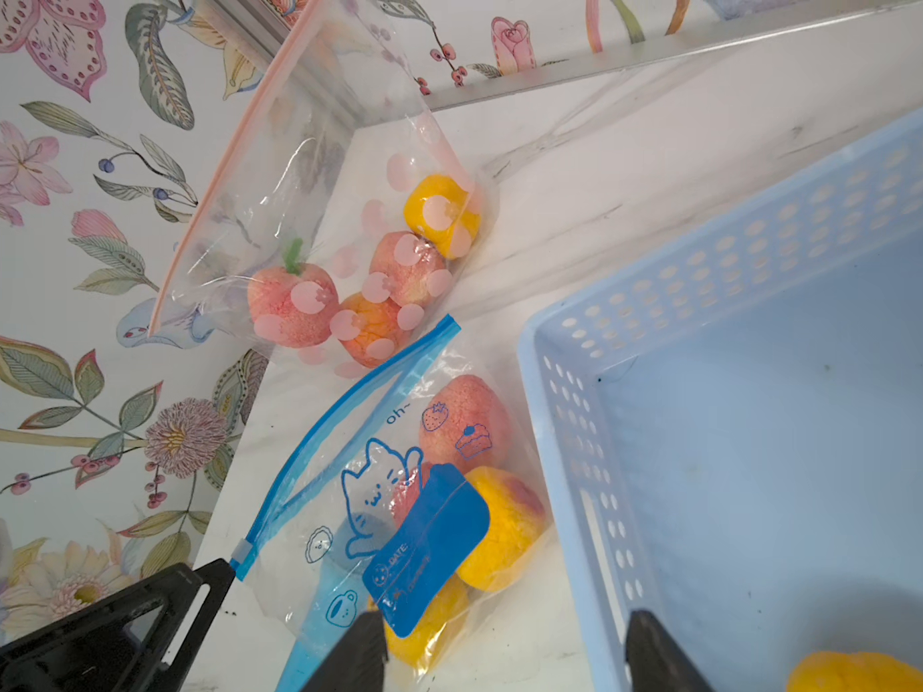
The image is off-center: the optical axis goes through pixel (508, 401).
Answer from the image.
(1) Relative to the gripper's fingertips, what are the x, y and z of the red peach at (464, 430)? Camera axes x right, y down, z forward; units cm.
Solution: (-2.4, -2.4, 19.3)
